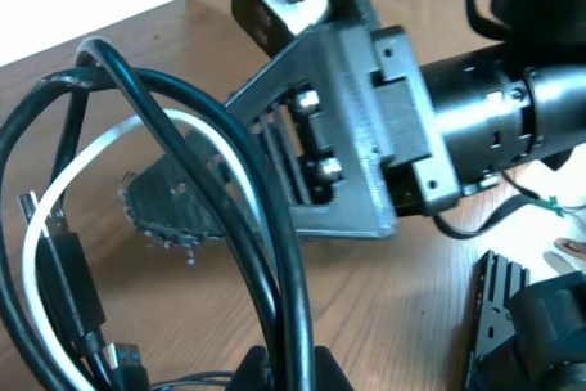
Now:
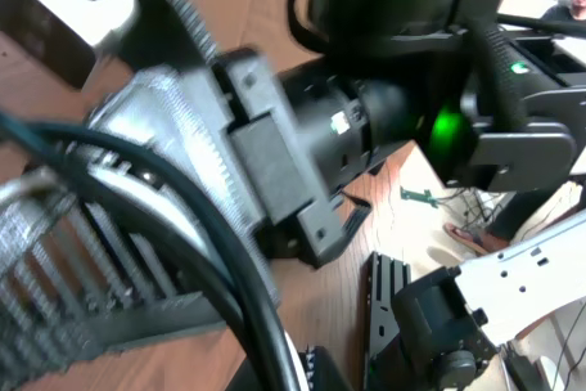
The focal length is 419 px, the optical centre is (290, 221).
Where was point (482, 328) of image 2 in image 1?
out of view
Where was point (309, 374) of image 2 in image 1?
moved
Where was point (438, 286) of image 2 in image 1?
[570, 291]
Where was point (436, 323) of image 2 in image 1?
[563, 329]
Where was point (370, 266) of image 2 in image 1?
[484, 265]
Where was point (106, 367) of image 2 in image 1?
[221, 321]
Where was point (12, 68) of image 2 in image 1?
[161, 50]
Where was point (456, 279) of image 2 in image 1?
out of view
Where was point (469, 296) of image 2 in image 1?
out of view
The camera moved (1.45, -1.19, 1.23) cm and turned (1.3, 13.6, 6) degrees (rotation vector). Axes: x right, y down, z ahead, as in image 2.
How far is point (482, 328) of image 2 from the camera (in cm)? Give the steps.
In image 1: out of view, so can't triangulate
Depth ≈ 33.5 cm
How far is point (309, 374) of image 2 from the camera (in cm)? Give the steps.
In image 1: it moved, so can't triangulate
Depth ≈ 7.9 cm
